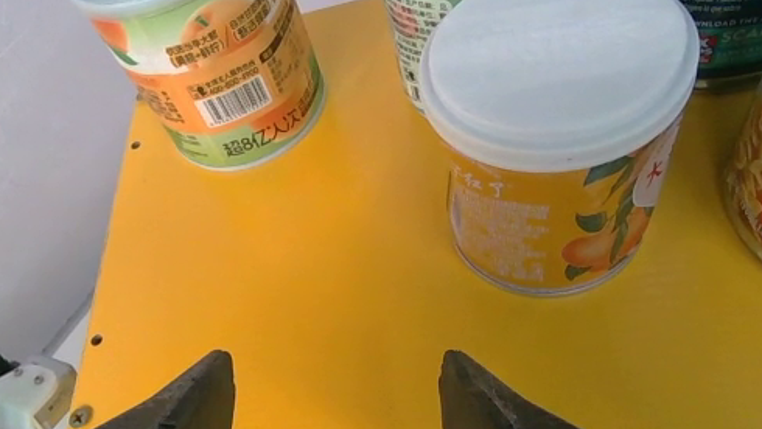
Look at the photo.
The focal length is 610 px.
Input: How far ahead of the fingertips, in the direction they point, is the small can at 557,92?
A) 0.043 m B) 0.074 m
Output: A
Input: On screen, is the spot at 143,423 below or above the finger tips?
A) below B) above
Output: A
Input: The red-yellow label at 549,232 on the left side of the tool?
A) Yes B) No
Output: B
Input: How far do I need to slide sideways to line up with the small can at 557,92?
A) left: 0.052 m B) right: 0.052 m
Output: B
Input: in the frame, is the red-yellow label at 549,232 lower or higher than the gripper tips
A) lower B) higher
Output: B
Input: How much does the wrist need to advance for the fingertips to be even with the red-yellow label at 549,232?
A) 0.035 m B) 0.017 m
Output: A
